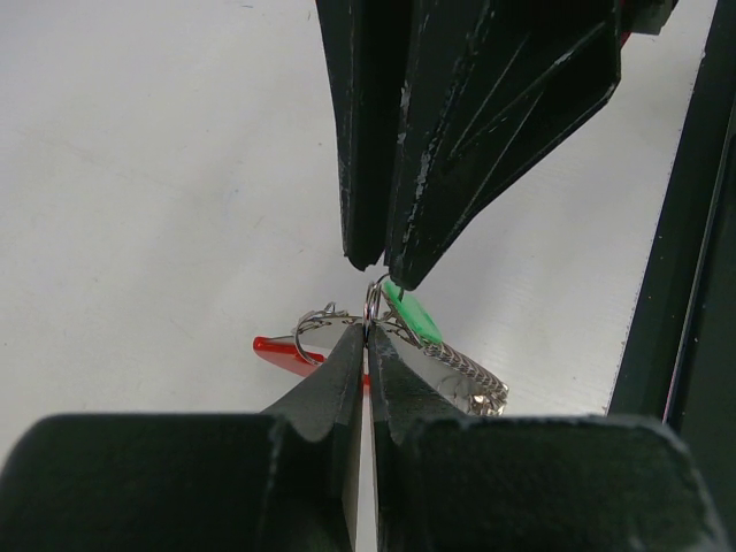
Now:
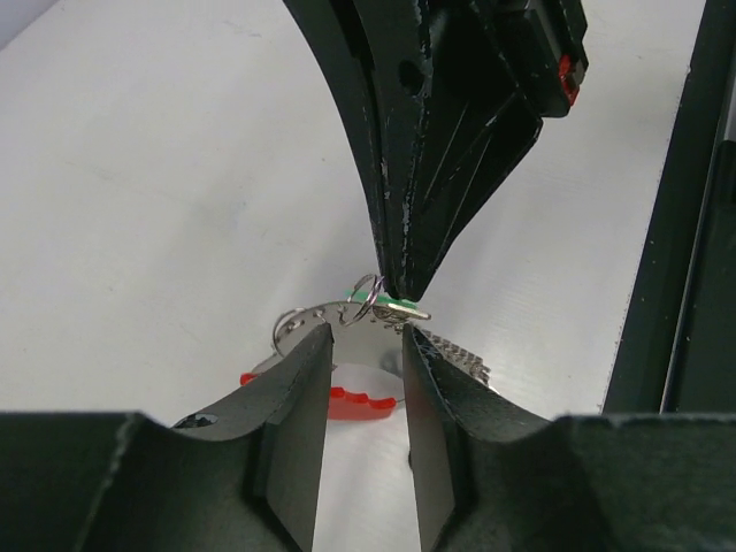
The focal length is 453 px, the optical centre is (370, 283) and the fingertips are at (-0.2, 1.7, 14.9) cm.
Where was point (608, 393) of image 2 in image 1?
[613, 397]
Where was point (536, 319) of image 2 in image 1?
[540, 317]
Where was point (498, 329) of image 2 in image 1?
[501, 327]
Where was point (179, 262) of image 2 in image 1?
[168, 252]
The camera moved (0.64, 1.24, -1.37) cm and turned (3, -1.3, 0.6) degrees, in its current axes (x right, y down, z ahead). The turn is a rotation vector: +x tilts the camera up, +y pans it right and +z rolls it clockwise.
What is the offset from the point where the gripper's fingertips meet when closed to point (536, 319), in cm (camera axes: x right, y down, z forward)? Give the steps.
Match in image 1: (540, 317)
Lens distortion: small
With the camera's turn undone = (540, 317) rotated by (-3, 1.3, -0.6) degrees = (553, 340)
Shift in y = 340 - 319 = 21 px
Pixels from centre = 340 - 283 = 57 px
Depth = (focal length * move down - pixels from centre * move ahead) / shift = (453 * 1.24 - 57 * (-1.37)) / 21 = (561.72 - (-78.09)) / 21 = 639.81 / 21 = 30.5 cm
Right of the camera = (x - centre x) * depth / focal length = (536 - 370) * 30.5 / 453 = 11.2 cm
Down from the camera = (y - centre y) * depth / focal length = (319 - 283) * 30.5 / 453 = 2.4 cm
Offset = (right, down, depth) - fingertips = (11.2, 2.4, 30.5) - (-0.2, 1.7, 14.9) = (11.4, 0.7, 15.6) cm
If I closed now, would that point be between the fingertips? no
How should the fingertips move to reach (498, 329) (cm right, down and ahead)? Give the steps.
Match in image 1: (501, 327)
Lens distortion: small
With the camera's turn undone = (501, 327) rotated by (-3, 1.3, -0.6) degrees = (514, 350)
Shift in y = 350 - 329 = 21 px
Pixels from centre = 350 - 283 = 67 px
Depth = (focal length * move down - pixels from centre * move ahead) / shift = (453 * 1.24 - 67 * (-1.37)) / 21 = (561.72 - (-91.79)) / 21 = 653.51 / 21 = 31.1 cm
Right of the camera = (x - centre x) * depth / focal length = (498 - 370) * 31.1 / 453 = 8.8 cm
Down from the camera = (y - centre y) * depth / focal length = (329 - 283) * 31.1 / 453 = 3.2 cm
Offset = (right, down, depth) - fingertips = (8.8, 3.2, 31.1) - (-0.2, 1.7, 14.9) = (9.0, 1.5, 16.2) cm
If I closed now, would that point be between the fingertips? no
